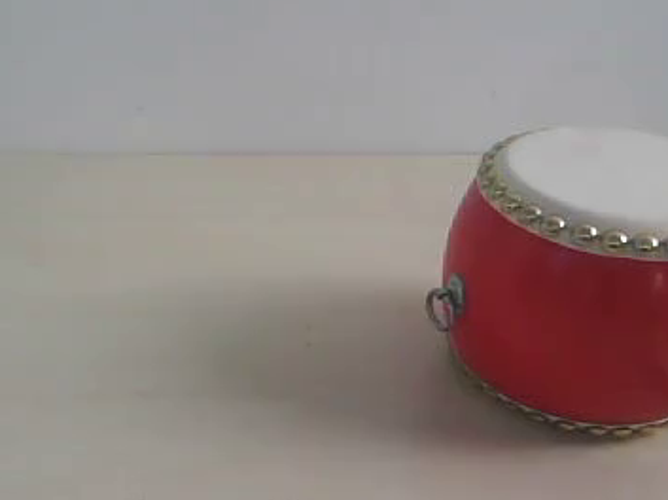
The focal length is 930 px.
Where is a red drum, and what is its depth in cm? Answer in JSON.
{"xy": [598, 302], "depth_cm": 37.6}
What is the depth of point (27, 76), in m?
0.641
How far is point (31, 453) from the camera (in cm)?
40.2
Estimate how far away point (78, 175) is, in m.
0.639
